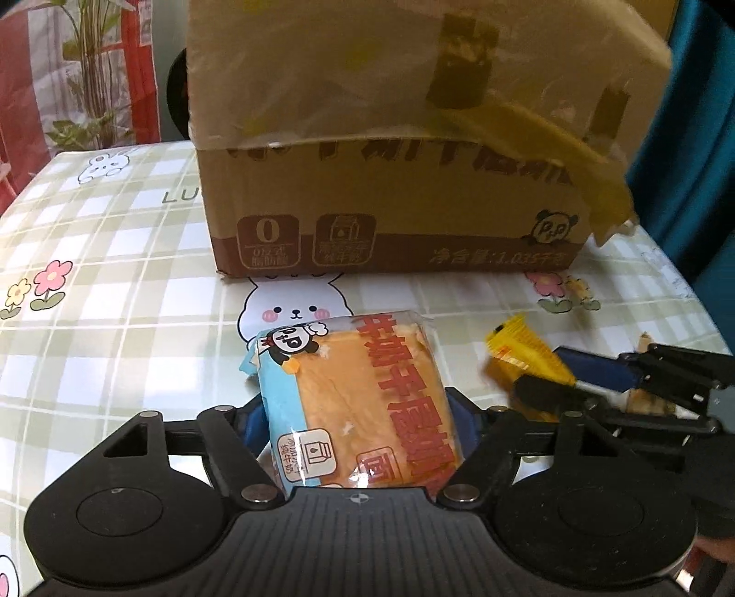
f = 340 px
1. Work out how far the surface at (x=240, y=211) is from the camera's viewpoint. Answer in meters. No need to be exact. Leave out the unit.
0.17
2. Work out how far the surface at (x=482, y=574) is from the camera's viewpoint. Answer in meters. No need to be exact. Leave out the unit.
0.04
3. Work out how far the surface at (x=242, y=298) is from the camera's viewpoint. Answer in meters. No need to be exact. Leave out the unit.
0.21
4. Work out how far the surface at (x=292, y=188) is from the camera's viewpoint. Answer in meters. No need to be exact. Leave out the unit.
0.17
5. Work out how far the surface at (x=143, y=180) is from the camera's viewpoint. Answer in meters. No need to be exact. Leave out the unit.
0.28
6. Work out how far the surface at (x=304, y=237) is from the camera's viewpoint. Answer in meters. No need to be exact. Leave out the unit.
0.20
